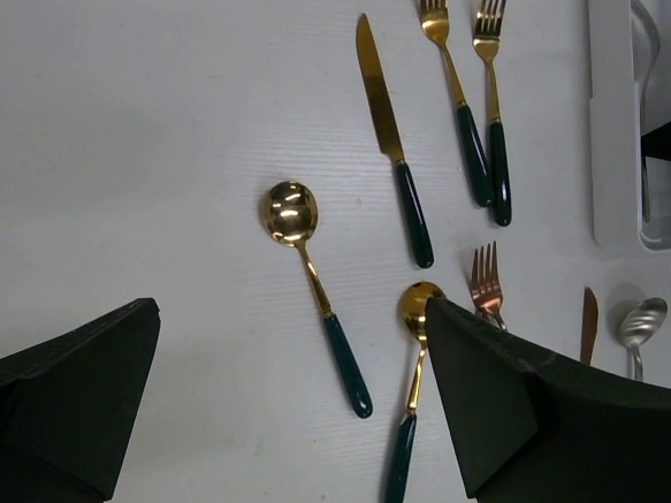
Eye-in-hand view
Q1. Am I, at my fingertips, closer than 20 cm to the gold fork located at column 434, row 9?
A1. No.

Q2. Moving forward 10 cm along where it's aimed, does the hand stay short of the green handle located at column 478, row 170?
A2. Yes.

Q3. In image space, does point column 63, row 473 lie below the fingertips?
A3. Yes.

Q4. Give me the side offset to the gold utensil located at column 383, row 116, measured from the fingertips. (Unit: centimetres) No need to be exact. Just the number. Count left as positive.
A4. -7

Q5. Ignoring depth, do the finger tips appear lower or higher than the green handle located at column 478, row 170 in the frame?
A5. Lower.

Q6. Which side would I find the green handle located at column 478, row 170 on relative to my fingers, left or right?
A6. right

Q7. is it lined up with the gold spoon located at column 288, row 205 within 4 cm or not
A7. No.

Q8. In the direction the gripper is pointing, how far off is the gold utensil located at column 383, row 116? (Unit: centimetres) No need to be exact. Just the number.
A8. 22

